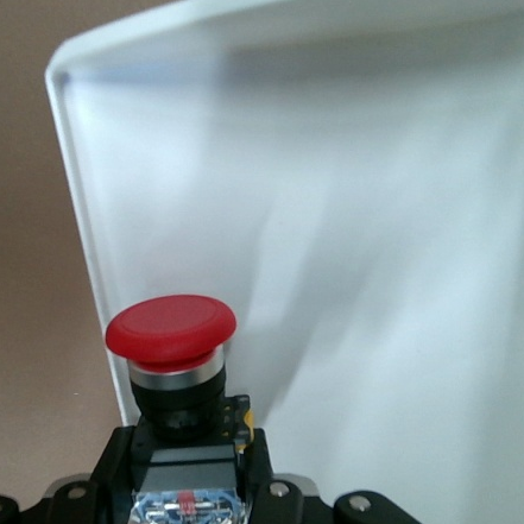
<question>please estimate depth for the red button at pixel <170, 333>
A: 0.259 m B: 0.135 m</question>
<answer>B</answer>
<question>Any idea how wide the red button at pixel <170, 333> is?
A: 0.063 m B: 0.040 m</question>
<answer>B</answer>
